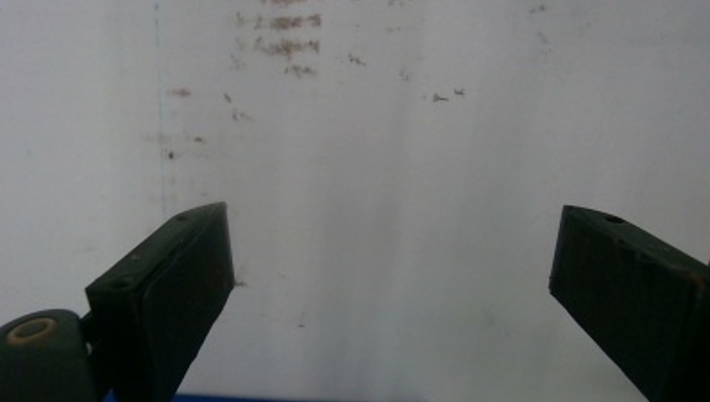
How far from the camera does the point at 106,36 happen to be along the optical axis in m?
0.182

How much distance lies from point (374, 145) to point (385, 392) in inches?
5.82

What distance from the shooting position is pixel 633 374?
0.069m

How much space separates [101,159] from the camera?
0.646 ft

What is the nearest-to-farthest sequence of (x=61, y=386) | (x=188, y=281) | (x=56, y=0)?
(x=61, y=386) → (x=188, y=281) → (x=56, y=0)

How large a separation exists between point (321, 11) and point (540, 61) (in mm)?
108

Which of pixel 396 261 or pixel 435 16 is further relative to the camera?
pixel 396 261

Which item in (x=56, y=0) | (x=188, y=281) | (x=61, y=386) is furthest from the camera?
(x=56, y=0)

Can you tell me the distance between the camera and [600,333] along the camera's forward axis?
3.05 inches

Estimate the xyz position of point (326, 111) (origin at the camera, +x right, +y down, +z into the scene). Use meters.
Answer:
(-0.014, -0.044, 0.192)

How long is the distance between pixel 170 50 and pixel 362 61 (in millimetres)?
92

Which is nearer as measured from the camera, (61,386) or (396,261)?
(61,386)

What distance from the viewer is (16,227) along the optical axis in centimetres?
20.6

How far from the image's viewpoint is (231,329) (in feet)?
0.729

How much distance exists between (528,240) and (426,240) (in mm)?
55

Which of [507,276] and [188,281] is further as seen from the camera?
[507,276]

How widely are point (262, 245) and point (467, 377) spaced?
0.144 m

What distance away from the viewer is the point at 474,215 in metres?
0.206

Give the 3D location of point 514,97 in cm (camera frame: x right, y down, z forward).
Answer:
(7.8, -5.1, 19.0)

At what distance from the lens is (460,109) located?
19.2 cm

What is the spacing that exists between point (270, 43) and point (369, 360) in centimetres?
18.0

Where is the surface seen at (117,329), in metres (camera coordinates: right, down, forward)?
(-0.037, 0.020, 0.060)

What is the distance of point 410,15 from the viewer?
0.180 metres
